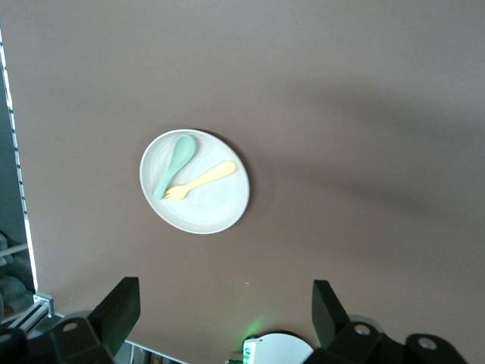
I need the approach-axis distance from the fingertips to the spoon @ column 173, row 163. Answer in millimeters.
354 millimeters
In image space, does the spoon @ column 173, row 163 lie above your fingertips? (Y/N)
Y
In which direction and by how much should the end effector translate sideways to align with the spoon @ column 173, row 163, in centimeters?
Left 11.4 centimeters
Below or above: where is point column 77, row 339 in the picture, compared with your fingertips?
Below
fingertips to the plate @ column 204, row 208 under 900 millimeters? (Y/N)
Y
